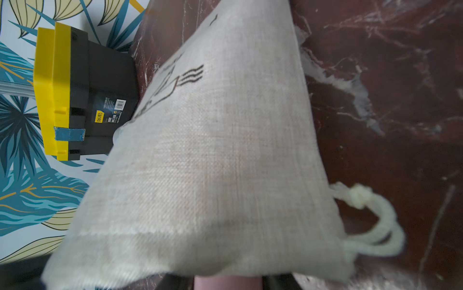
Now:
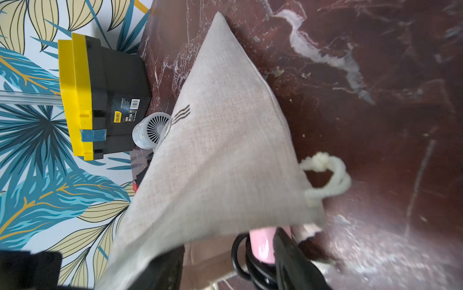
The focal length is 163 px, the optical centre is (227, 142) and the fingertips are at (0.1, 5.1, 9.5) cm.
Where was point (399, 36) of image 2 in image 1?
[415, 64]
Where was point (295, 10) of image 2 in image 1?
[299, 24]
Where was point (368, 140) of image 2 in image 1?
[376, 175]
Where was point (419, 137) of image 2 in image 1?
[436, 180]
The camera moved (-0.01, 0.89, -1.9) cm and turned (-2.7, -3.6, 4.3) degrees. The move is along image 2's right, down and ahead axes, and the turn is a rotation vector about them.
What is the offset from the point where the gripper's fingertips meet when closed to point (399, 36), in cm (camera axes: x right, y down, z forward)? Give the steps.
In image 1: (415, 64)
Lens distortion: small
Without the rotation = (415, 64) rotated by (2.7, 3.6, -4.3) degrees = (439, 32)
Disparity in x = 439 - 399 = 40 px
Pixels from centre = 439 - 227 = 212 px
Depth = (focal length * move right - pixels from centre * move ahead) / disparity = (163 * (-0.01) - 212 * (-1.9)) / 40 = (-1.63 - (-402.8)) / 40 = 401.17 / 40 = 10.0 cm
Right of the camera: about 10.6 cm
Down from the camera: about -6.1 cm
Offset = (right, down, depth) - fingertips = (10.6, -6.1, 10.0) - (0.1, 5.1, 9.5) = (10.5, -11.2, 0.5) cm
Between the fingers? no
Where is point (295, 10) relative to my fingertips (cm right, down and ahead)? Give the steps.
In image 1: (299, 24)
Lens distortion: small
Without the rotation = (299, 24) rotated by (2.7, 3.6, -4.3) degrees = (305, 2)
Disparity in x = 305 - 295 = 10 px
Pixels from centre = 305 - 227 = 78 px
Depth = (focal length * move right - pixels from centre * move ahead) / disparity = (163 * (-0.01) - 78 * (-1.9)) / 10 = (-1.63 - (-148.2)) / 10 = 146.57 / 10 = 14.7 cm
Right of the camera: about 6.1 cm
Down from the camera: about -11.2 cm
Offset = (right, down, depth) - fingertips = (6.1, -11.2, 14.7) - (0.1, 5.1, 9.5) = (6.0, -16.3, 5.2) cm
Between the fingers? no
